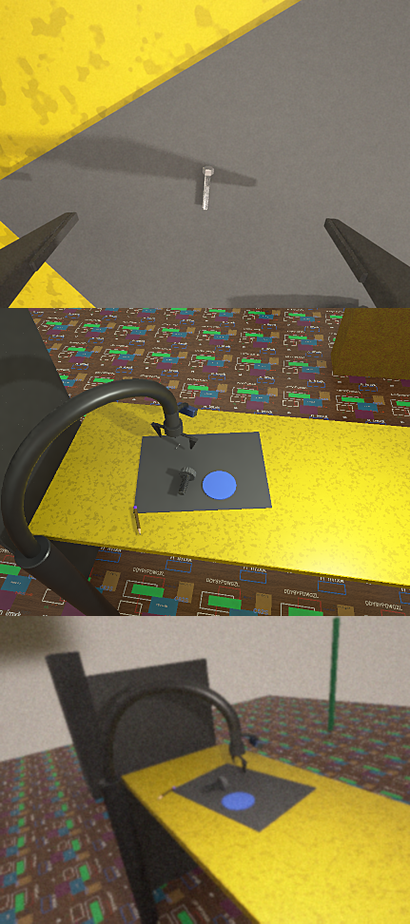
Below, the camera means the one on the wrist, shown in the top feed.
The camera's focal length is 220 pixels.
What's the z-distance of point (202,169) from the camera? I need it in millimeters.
106 millimeters
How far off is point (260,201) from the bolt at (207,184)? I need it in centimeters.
3.0 centimeters
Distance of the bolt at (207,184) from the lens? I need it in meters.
0.108 meters
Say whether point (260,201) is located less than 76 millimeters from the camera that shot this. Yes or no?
no
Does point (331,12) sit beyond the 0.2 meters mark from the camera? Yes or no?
no
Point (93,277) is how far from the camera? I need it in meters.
0.145 meters
